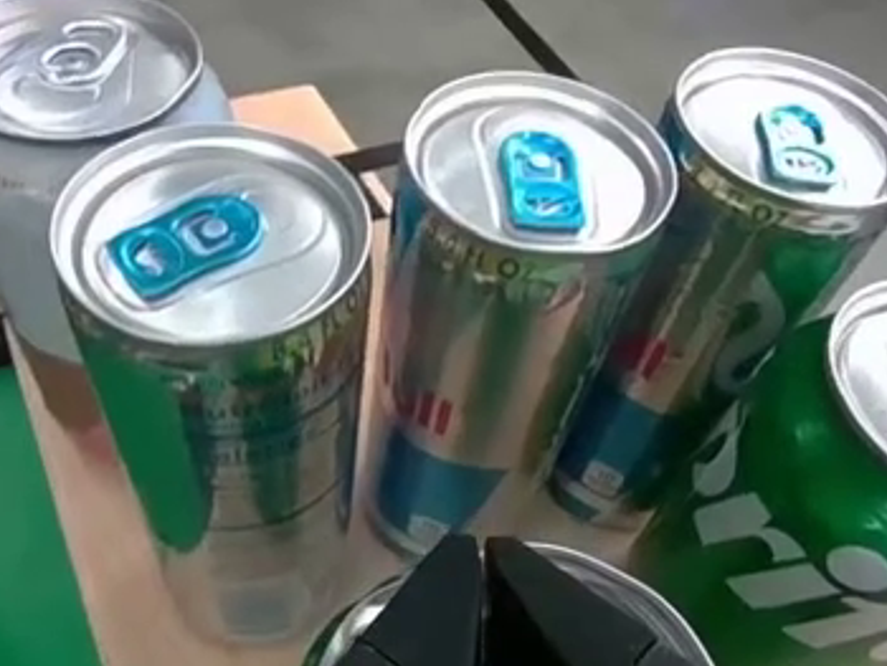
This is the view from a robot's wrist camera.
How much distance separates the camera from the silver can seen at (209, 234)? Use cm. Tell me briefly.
Somewhere near 13 cm.
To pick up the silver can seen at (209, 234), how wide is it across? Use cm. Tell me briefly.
roughly 5 cm
